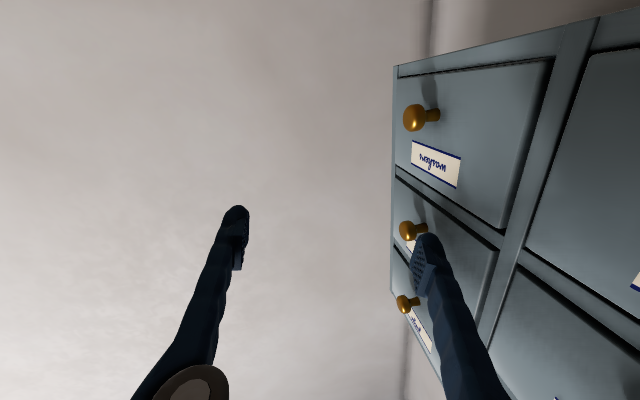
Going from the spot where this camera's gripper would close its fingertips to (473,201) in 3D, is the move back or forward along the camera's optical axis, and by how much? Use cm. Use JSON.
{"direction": "back", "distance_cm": 3.6}

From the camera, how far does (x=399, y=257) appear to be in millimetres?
273

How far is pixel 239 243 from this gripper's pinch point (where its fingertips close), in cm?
6.9

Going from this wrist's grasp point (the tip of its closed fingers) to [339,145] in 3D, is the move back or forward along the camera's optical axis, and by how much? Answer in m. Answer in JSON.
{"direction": "forward", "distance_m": 0.296}

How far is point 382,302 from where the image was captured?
0.701 metres

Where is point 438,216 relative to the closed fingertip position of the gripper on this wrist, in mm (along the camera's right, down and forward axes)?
(85, -15, 3)

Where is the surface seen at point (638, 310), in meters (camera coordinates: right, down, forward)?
(0.105, 0.037, 0.074)

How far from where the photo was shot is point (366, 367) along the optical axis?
845mm

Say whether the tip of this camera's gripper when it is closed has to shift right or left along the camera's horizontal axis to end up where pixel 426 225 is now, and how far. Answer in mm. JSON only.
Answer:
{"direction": "right", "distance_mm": 84}

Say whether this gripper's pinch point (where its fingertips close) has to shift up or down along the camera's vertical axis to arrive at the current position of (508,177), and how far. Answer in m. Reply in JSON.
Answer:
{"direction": "up", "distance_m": 0.040}

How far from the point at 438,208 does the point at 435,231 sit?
21 mm

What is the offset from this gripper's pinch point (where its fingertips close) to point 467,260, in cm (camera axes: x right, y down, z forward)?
(9.2, 1.3, -2.1)

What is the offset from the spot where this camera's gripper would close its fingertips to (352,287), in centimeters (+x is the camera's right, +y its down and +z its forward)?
(8.6, 22.6, 47.9)

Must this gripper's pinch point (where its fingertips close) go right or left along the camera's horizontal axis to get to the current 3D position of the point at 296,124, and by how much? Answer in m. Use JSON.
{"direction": "left", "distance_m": 0.055}

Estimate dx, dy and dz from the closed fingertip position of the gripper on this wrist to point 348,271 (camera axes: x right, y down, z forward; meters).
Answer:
(0.070, 0.170, 0.450)

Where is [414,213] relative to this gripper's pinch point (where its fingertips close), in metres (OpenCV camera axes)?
(0.082, -0.015, 0.041)

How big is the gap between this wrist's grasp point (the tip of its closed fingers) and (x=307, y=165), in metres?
0.323

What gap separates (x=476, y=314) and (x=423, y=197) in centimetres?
9.3

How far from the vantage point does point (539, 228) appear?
0.333 ft

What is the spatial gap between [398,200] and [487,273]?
0.118 m
